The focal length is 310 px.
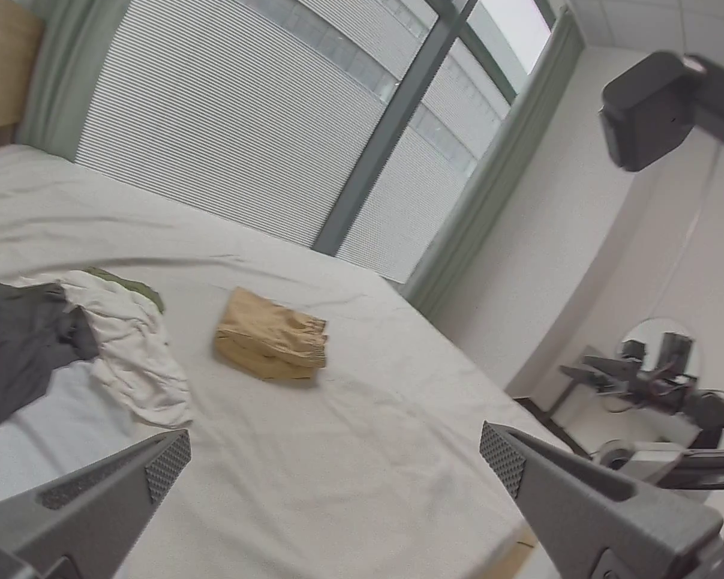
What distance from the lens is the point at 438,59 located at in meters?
1.457

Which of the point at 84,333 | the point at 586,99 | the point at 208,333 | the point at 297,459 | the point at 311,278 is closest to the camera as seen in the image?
the point at 84,333

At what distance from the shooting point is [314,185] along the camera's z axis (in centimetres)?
161.1

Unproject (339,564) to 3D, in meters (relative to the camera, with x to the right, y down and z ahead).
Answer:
(-0.019, 0.345, 0.313)

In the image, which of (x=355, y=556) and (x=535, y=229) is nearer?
(x=355, y=556)

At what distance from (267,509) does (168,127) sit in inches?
54.72

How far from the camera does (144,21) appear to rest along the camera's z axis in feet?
2.568

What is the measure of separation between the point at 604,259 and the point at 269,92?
2319 millimetres

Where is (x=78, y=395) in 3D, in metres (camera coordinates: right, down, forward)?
(-0.339, 0.135, 0.275)

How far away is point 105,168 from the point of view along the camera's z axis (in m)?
0.976

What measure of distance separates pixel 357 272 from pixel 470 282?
1.018 metres

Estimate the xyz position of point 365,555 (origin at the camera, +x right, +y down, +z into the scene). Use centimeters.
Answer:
(1.4, 35.6, 34.2)

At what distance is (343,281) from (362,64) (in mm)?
1123

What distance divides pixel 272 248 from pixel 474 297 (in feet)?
5.209

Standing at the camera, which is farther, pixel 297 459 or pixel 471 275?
pixel 471 275

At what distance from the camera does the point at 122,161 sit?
100.5 cm

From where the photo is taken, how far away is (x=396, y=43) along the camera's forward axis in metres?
1.395

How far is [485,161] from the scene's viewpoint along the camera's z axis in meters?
1.927

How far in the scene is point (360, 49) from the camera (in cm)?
132.3

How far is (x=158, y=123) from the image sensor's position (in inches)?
40.39

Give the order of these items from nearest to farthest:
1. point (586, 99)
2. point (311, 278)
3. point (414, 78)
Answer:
point (311, 278)
point (414, 78)
point (586, 99)

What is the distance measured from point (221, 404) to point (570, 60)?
9.933ft

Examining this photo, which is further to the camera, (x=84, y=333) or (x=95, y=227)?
(x=95, y=227)
